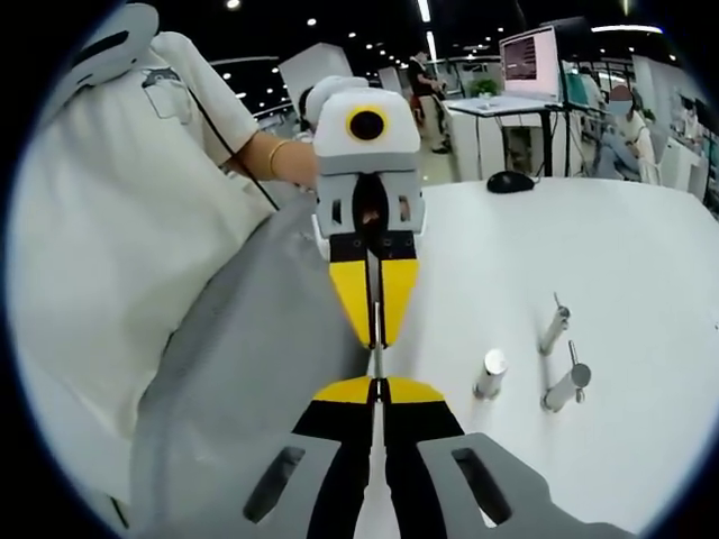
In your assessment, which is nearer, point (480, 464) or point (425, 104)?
point (480, 464)

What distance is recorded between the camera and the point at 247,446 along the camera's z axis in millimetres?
151

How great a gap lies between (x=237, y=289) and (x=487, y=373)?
231mm

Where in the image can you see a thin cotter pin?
[379,362]

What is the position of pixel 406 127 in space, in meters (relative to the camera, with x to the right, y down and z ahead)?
(0.023, -0.099, 0.138)

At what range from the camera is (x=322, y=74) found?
294.3 centimetres

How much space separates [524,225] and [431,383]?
0.29 meters

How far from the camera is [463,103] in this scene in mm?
618

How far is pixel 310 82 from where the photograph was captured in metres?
2.96

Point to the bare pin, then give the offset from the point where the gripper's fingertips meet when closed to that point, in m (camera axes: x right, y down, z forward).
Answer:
[491,374], offset (0.079, 0.009, 0.015)

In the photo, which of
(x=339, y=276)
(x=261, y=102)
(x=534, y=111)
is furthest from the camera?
(x=261, y=102)

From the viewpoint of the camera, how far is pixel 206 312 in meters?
0.18

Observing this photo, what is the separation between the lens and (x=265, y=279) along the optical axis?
0.763ft

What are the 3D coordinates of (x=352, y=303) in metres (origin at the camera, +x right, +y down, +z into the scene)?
(-0.011, 0.016, 0.129)

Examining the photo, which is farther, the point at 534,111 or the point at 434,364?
the point at 534,111

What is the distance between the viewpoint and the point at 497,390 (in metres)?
0.17

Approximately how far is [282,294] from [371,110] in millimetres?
196

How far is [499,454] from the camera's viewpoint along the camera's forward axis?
44 millimetres

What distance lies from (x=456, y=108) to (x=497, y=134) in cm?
131.0
